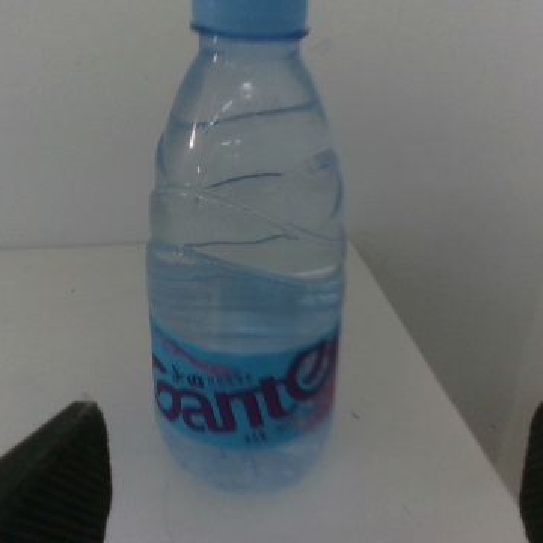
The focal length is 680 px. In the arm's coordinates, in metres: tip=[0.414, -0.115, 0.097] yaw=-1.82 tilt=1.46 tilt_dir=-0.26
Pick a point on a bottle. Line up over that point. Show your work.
Bottle: at (275, 391)
Where the gripper would land: below the image
Gap right in the image ~ -0.004 m
Gap up in the image ~ 0.082 m
Image right, in the arm's axes = (cos(yaw), sin(yaw)) = (cos(-1.82), sin(-1.82)) = (-0.247, -0.969)
Image up, in the arm's axes = (-sin(yaw), cos(yaw)) = (0.969, -0.247)
Move = gap right * image right + gap up * image up = -0.004 * (-0.247, -0.969) + 0.082 * (0.969, -0.247) = (0.080, -0.016) m
Target = tip + move = (0.414, -0.115) + (0.080, -0.016) = (0.494, -0.131) m
Length of the move = sqrt(0.080**2 + (-0.016)**2) = 0.082 m
Lined up to begin with (within 0.02 m)? 0.082 >= 0.02, so no
